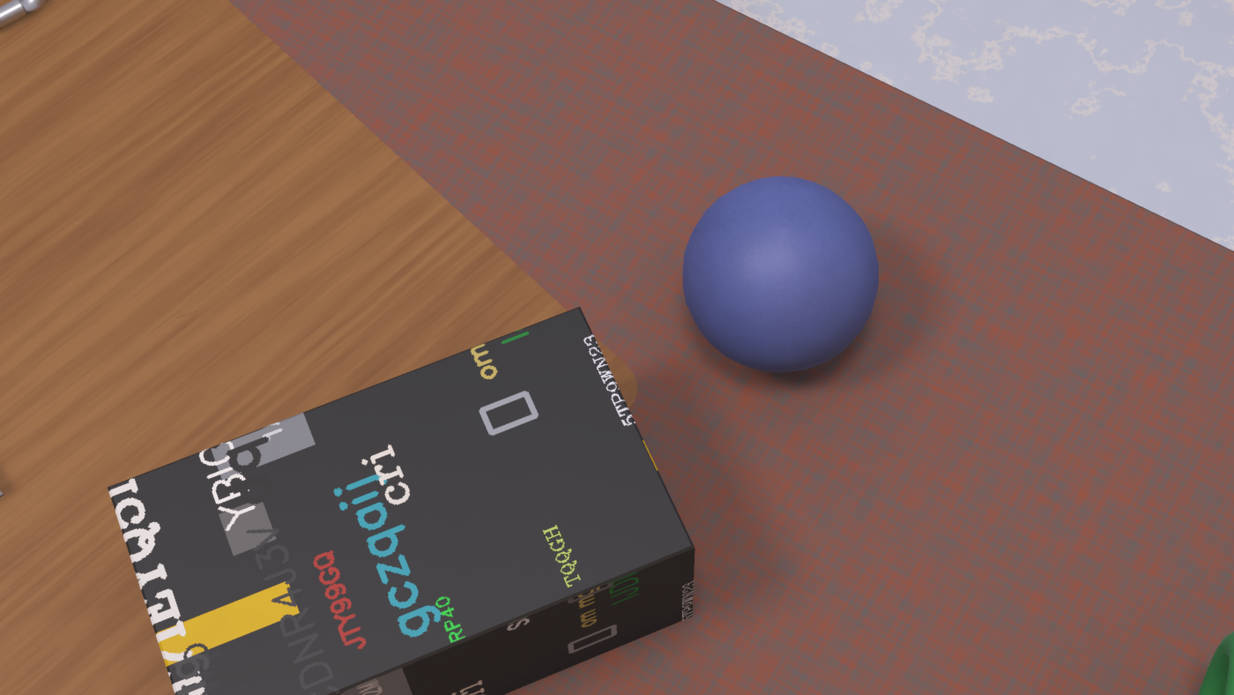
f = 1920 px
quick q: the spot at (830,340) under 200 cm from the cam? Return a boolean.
True
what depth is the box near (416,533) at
About 58.2 cm
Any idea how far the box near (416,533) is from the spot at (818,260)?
About 15.7 cm
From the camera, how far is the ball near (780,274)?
About 62.1 cm
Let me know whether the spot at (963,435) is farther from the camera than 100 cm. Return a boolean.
False
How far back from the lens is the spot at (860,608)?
About 63.4 cm
